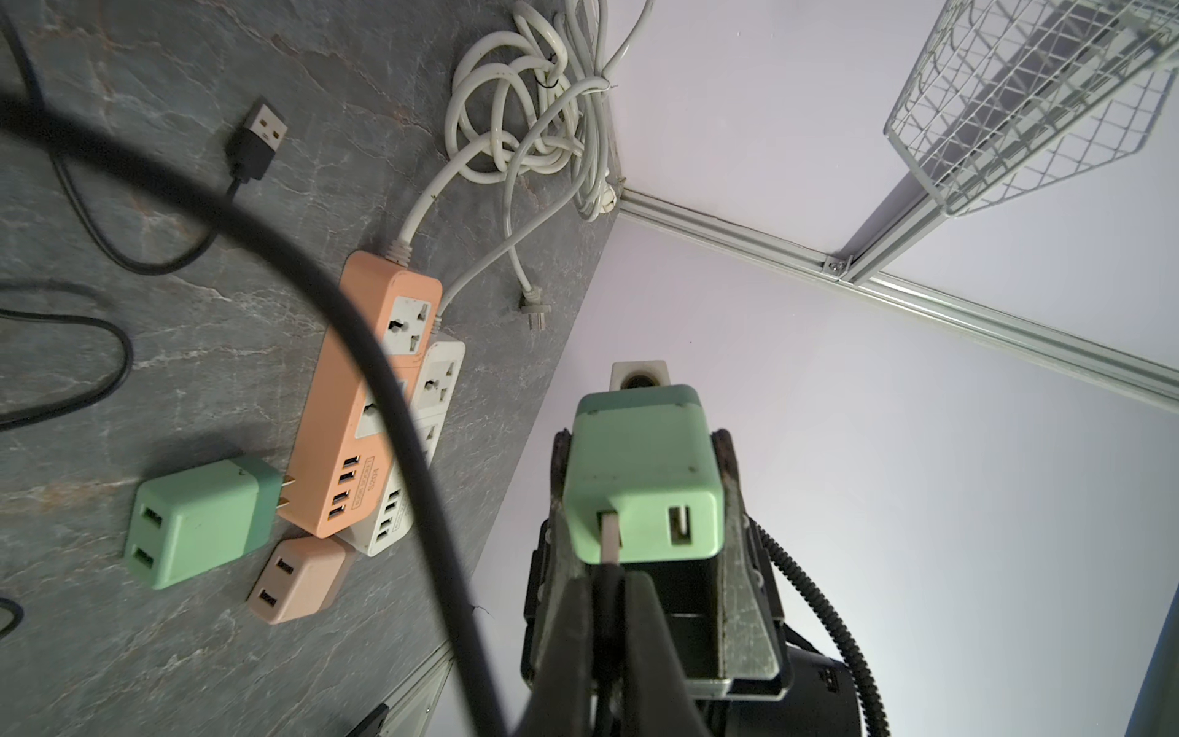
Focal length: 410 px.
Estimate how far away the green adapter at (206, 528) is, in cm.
18.0
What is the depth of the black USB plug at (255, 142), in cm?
16.5
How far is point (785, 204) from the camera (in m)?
0.604
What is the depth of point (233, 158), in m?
0.163
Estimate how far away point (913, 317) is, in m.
0.674
